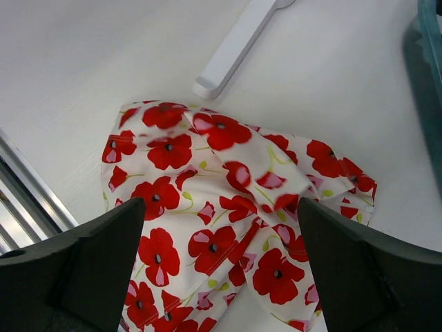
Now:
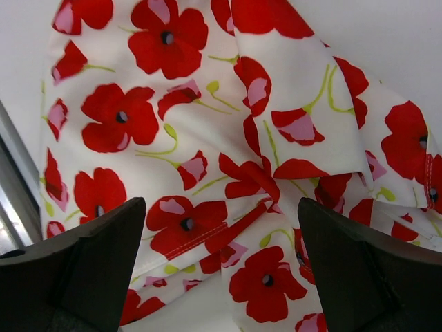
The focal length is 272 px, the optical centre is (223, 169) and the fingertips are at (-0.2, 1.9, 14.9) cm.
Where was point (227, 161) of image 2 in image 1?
[224, 200]
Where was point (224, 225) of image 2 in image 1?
[236, 242]
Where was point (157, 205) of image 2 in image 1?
[192, 239]
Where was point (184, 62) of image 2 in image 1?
[182, 156]
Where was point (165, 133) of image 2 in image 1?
[184, 198]
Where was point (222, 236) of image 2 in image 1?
[237, 250]
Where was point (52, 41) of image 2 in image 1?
[105, 169]
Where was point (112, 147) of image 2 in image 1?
[156, 215]
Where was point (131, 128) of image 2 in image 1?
[163, 202]
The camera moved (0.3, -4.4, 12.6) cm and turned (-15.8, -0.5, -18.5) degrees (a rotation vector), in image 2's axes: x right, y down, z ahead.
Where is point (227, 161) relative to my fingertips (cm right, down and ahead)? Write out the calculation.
Match in image 1: (224, 200)
Lens distortion: small
Corrected for the turn = (224, 200) rotated by (15.8, 0.5, 18.5) degrees = (229, 125)
Parallax in y = 125 − 161 = -36 px
Pixels from centre = 125 − 169 = -44 px
Depth = (focal length × move down − pixels from centre × move ahead) ÷ parallax = (272 × (-4.4) − (-44) × 12.6) ÷ (-36) = (-1196.8 − (-554.4)) ÷ (-36) = -642.4 ÷ (-36) = 17.8 cm
Right of the camera = (x − centre x) × depth ÷ focal length = (227 − 223) × 17.8 ÷ 272 = 0.3 cm
Down from the camera = (y − centre y) × depth ÷ focal length = (161 − 169) × 17.8 ÷ 272 = -0.5 cm
Offset = (right, down, depth) − fingertips = (0.3, -0.5, 17.8) − (-0.2, 1.9, 14.9) = (0.5, -2.4, 2.9) cm
Is that point where the fingertips would close? no
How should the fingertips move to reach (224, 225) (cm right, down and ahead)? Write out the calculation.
Match in image 1: (236, 242)
Lens distortion: small
Corrected for the turn = (236, 242) rotated by (15.8, 0.5, 18.5) degrees = (227, 167)
Parallax in y = 167 − 225 = -58 px
Pixels from centre = 167 − 169 = -2 px
Depth = (focal length × move down − pixels from centre × move ahead) ÷ parallax = (272 × (-4.4) − (-2) × 12.6) ÷ (-58) = (-1196.8 − (-25.2)) ÷ (-58) = -1171.6 ÷ (-58) = 20.2 cm
Right of the camera = (x − centre x) × depth ÷ focal length = (224 − 223) × 20.2 ÷ 272 = 0.1 cm
Down from the camera = (y − centre y) × depth ÷ focal length = (225 − 169) × 20.2 ÷ 272 = 4.2 cm
Offset = (right, down, depth) − fingertips = (0.1, 4.2, 20.2) − (-0.2, 1.9, 14.9) = (0.3, 2.3, 5.3) cm
Is that point where the fingertips would close? no
